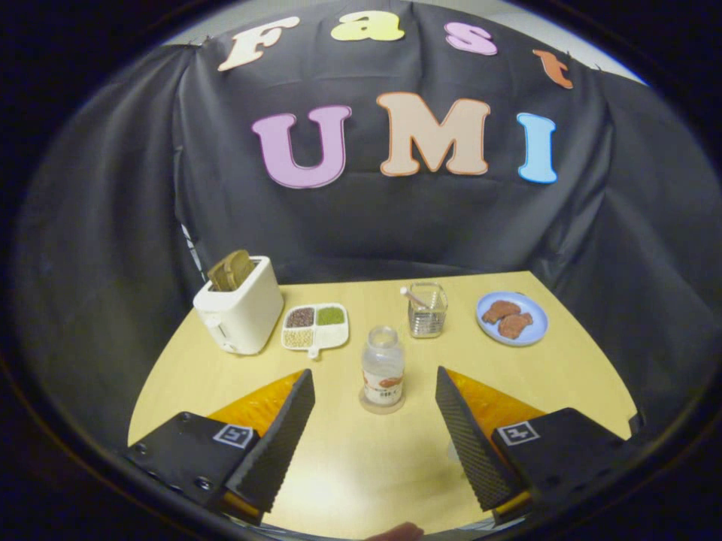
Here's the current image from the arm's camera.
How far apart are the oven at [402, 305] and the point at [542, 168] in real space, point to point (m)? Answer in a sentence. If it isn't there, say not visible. not visible
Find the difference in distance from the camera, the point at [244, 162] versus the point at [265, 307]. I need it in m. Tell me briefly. About 0.129 meters.
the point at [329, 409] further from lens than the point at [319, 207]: Nope
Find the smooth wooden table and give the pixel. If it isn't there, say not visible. [571, 376]
